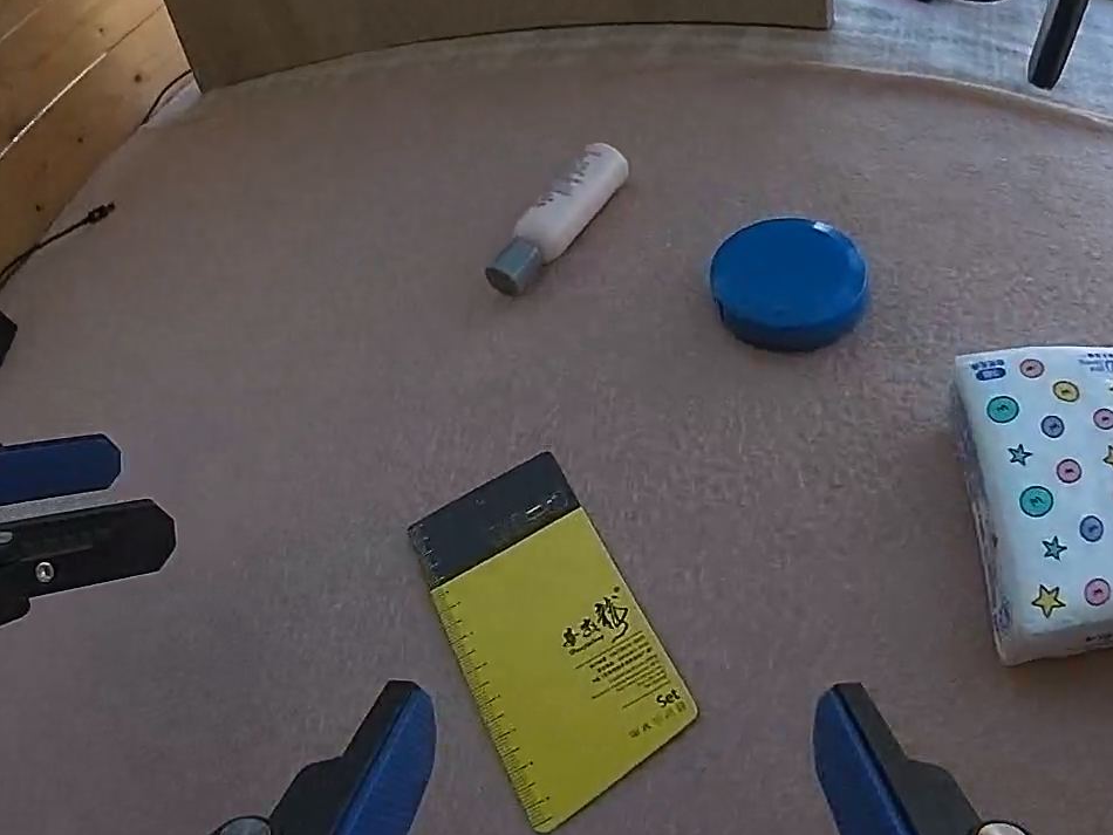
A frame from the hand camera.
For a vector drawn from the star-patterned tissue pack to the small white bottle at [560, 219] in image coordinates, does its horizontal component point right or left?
Left
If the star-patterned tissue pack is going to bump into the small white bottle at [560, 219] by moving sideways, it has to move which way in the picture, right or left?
Left
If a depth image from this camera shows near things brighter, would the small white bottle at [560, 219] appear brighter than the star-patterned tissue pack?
No
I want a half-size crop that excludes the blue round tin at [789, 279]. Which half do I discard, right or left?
Right
